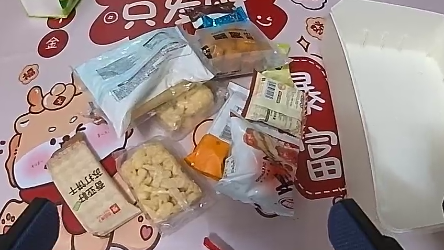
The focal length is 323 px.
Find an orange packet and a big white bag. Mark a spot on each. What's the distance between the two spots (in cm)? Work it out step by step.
Orange packet: at (207, 158), depth ≈ 35.4 cm
Big white bag: at (139, 74), depth ≈ 35.0 cm
Gap across the image ≈ 11.9 cm
Depth gap = 35.4 − 35.0 = 0.4 cm
Distance = √(gap across the image² + depth gap²) = √(11.9² + 0.4²) = 11.9 cm
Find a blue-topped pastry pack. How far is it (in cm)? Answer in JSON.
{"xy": [229, 43], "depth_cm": 39.7}
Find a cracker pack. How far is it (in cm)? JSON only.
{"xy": [90, 190], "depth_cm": 33.9}
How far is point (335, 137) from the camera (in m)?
0.38
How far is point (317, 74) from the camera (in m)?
0.43
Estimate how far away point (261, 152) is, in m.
0.31
